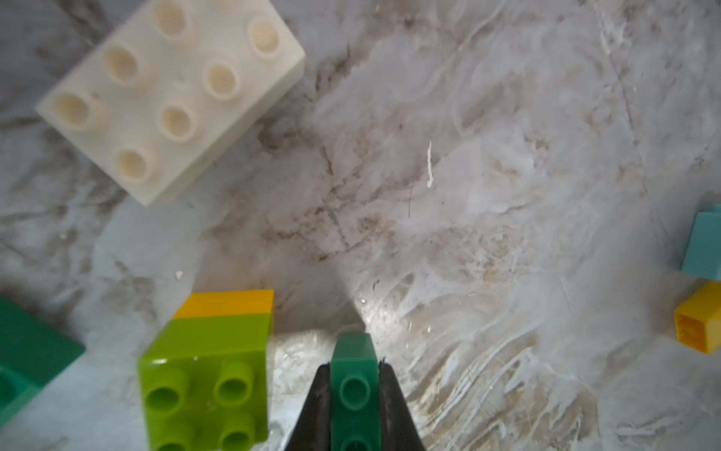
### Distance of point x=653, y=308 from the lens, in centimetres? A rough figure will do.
Approximately 17 centimetres

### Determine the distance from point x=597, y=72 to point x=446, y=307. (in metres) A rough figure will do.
Approximately 0.13 metres

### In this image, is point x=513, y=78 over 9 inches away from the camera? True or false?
False

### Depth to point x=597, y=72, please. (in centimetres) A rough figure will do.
Approximately 12 centimetres

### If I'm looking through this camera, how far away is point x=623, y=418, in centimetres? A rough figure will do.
Approximately 19 centimetres

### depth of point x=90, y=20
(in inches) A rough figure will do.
Approximately 3 inches

